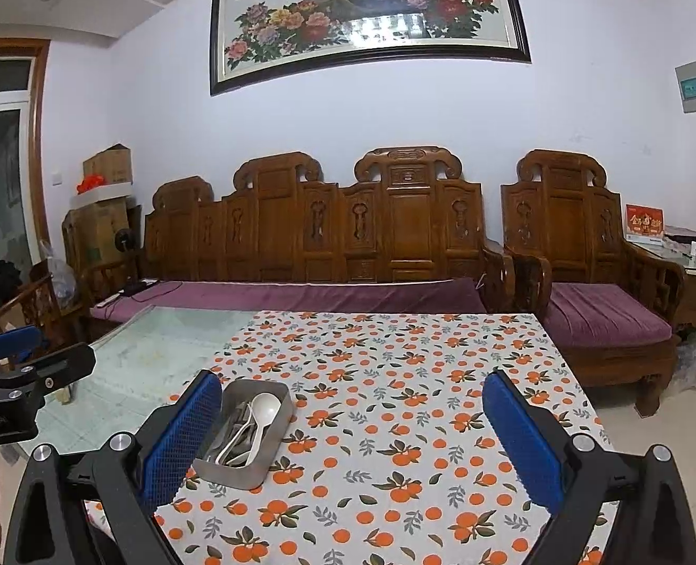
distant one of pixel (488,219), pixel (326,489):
pixel (488,219)
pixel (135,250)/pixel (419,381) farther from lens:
pixel (135,250)
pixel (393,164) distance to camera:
1.49m
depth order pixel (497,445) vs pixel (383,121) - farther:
pixel (383,121)
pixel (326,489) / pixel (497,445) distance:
0.27m
